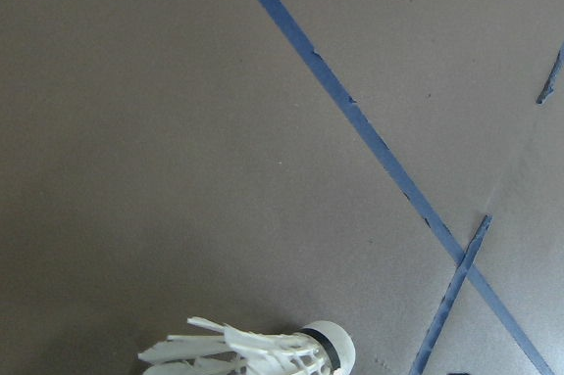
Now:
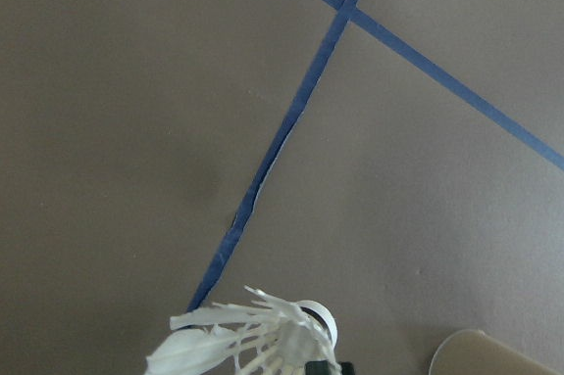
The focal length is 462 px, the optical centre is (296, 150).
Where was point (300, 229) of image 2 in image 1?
out of view
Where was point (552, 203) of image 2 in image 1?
out of view
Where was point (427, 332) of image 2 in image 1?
out of view
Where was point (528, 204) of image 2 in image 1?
out of view
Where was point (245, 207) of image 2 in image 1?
out of view
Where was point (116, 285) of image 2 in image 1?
out of view
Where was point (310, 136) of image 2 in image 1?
out of view
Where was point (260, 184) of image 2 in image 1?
out of view
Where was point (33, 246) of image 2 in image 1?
out of view
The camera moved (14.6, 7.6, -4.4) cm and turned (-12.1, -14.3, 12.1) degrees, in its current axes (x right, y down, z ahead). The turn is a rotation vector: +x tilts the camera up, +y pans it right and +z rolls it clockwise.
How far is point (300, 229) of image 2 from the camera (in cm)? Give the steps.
In image 1: out of view, so can't triangulate
Estimated depth ≈ 29.8 cm
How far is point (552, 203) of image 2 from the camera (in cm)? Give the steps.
In image 1: out of view, so can't triangulate
Estimated depth ≈ 38.4 cm
